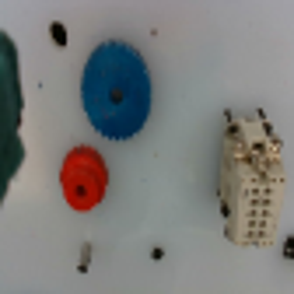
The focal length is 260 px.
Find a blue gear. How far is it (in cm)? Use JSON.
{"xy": [117, 85], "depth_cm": 26.2}
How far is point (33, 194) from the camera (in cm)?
33.1
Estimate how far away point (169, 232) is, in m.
0.328
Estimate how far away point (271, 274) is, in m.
0.342
